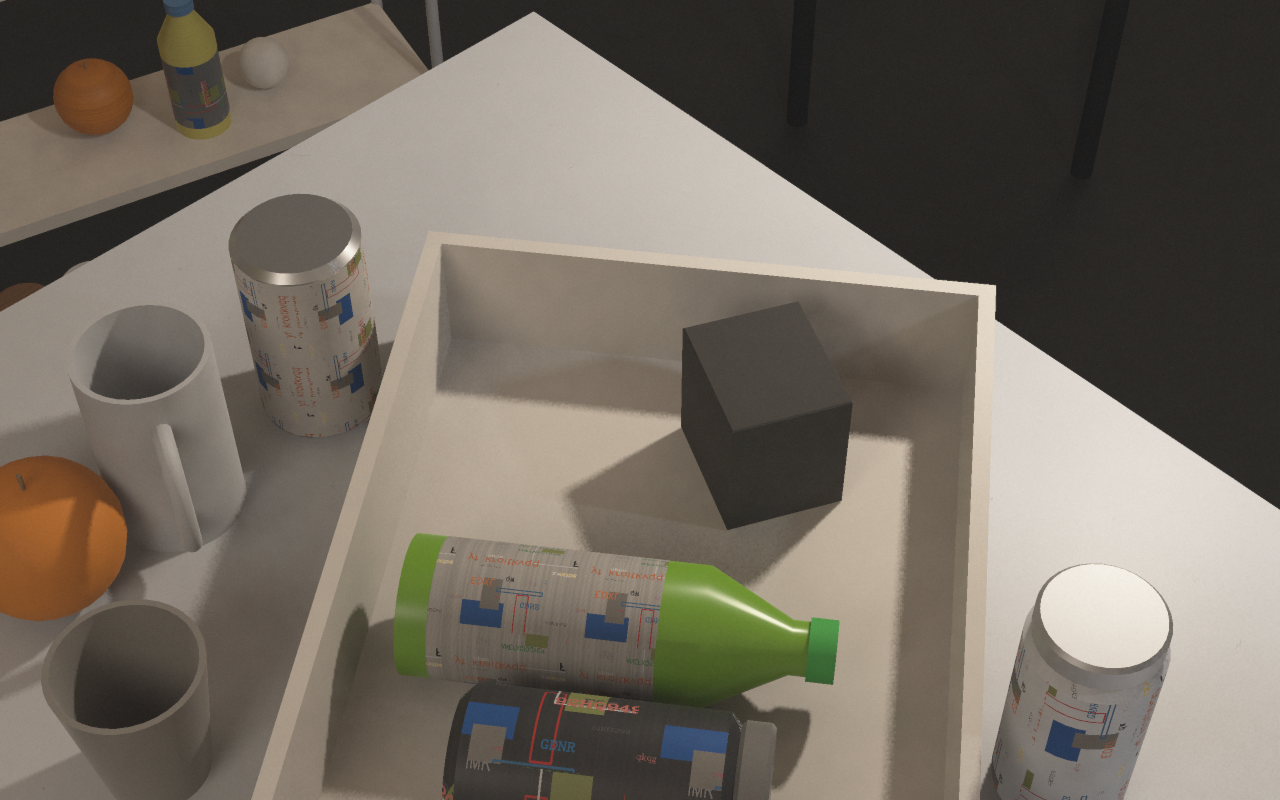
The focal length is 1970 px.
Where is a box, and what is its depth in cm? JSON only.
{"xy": [764, 414], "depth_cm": 95.6}
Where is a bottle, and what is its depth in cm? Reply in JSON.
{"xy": [595, 624], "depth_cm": 89.2}
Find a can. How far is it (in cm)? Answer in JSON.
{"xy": [308, 313], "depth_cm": 97.9}
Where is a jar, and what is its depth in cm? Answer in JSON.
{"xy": [1082, 686], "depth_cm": 81.0}
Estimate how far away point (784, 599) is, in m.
0.977
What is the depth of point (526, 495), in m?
1.022
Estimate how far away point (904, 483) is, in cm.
102.7
